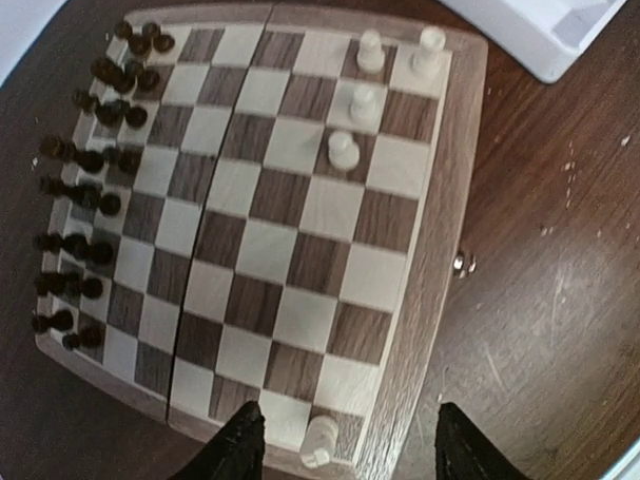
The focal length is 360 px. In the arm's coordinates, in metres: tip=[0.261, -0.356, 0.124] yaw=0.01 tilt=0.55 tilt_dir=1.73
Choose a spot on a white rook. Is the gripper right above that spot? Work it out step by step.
White rook: pixel (317, 450)
Where the gripper would land: (365, 357)
Gap right in the image ≈ -0.021 m
Gap up in the image ≈ -0.042 m
Image right, in the arm's axes = (cos(yaw), sin(yaw)) = (cos(0.01), sin(0.01)) = (1.000, 0.010)
Image up, in the arm's axes = (-sin(yaw), cos(yaw)) = (-0.010, 1.000)
Move = gap right × image right + gap up × image up = -0.021 × (1.000, 0.010) + (-0.042) × (-0.010, 1.000) = (-0.021, -0.042) m
Target = tip + move = (0.261, -0.356) + (-0.021, -0.042) = (0.240, -0.398) m
Length of the move = √((-0.021)² + (-0.042)²) = 0.047 m
Lined up (within 0.02 m)? 0.047 ≥ 0.02, so no
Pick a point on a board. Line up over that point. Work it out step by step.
Board: pixel (277, 279)
Where the gripper would land: (365, 357)
Gap right in the image ≈ -0.048 m
Gap up in the image ≈ 0.041 m
Image right, in the arm's axes = (cos(yaw), sin(yaw)) = (cos(0.01), sin(0.01)) = (1.000, 0.010)
Image up, in the arm's axes = (-sin(yaw), cos(yaw)) = (-0.010, 1.000)
Move = gap right × image right + gap up × image up = -0.048 × (1.000, 0.010) + 0.041 × (-0.010, 1.000) = (-0.048, 0.041) m
Target = tip + move = (0.261, -0.356) + (-0.048, 0.041) = (0.213, -0.315) m
Length of the move = √((-0.048)² + 0.041²) = 0.063 m
Already lined up (within 0.02 m)? 0.063 ≥ 0.02, so no
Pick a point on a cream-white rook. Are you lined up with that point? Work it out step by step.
Cream-white rook: pixel (371, 55)
Where the gripper would land: (365, 357)
Gap right in the image ≈ 0.005 m
Gap up in the image ≈ 0.166 m
Image right, in the arm's axes = (cos(yaw), sin(yaw)) = (cos(0.01), sin(0.01)) = (1.000, 0.010)
Image up, in the arm's axes = (-sin(yaw), cos(yaw)) = (-0.010, 1.000)
Move = gap right × image right + gap up × image up = 0.005 × (1.000, 0.010) + 0.166 × (-0.010, 1.000) = (0.003, 0.166) m
Target = tip + move = (0.261, -0.356) + (0.003, 0.166) = (0.264, -0.190) m
Length of the move = √(0.003² + 0.166²) = 0.166 m
Lined up (within 0.02 m)? 0.166 ≥ 0.02, so no
